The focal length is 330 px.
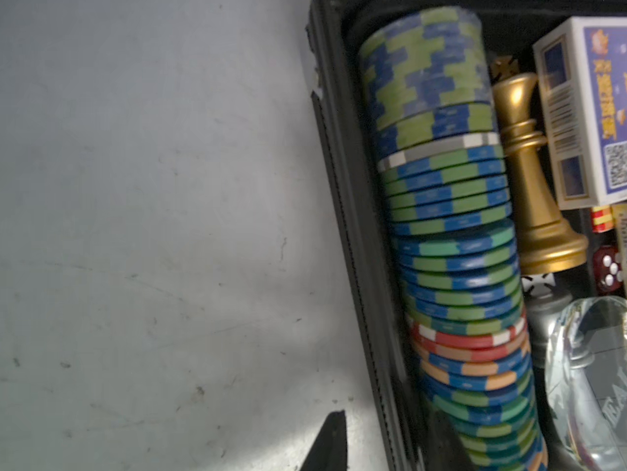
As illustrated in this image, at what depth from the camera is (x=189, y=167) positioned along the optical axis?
0.105 m

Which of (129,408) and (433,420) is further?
(129,408)

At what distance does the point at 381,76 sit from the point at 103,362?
0.340 ft

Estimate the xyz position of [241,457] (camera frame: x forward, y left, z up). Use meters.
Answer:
(0.109, 0.021, -0.065)

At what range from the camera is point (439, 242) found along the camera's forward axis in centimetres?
8.4

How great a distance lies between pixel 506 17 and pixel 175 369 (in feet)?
0.446

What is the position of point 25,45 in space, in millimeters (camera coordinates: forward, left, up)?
(98, 70, 44)

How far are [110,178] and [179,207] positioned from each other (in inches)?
0.69

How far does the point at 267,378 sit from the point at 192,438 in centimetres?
2.5

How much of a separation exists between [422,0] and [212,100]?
6.5 centimetres

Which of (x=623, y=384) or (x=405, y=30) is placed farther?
(x=623, y=384)

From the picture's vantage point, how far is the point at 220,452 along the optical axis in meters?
0.108

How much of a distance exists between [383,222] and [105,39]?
8.8 cm

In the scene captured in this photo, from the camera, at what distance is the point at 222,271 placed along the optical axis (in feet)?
0.350

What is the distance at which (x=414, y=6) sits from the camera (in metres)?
0.082

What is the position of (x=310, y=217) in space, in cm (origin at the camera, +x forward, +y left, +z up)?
(11.2, 0.0, 0.5)

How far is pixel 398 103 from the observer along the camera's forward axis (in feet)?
0.275

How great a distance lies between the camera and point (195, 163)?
10.5cm

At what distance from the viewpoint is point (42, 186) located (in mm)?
99

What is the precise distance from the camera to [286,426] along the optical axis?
0.367ft

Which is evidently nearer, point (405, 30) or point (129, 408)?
point (405, 30)
